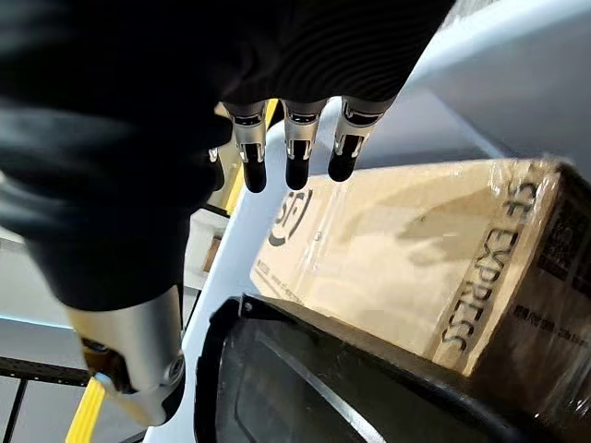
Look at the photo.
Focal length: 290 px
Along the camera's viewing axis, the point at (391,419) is 9.7 centimeters out.
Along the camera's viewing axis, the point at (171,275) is 6.7 centimeters out.
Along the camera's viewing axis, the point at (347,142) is 13.7 centimeters out.
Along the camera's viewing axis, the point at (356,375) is 11.4 centimeters out.
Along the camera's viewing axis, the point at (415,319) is 14.9 centimeters out.
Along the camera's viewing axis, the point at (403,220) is 18.1 centimeters out.
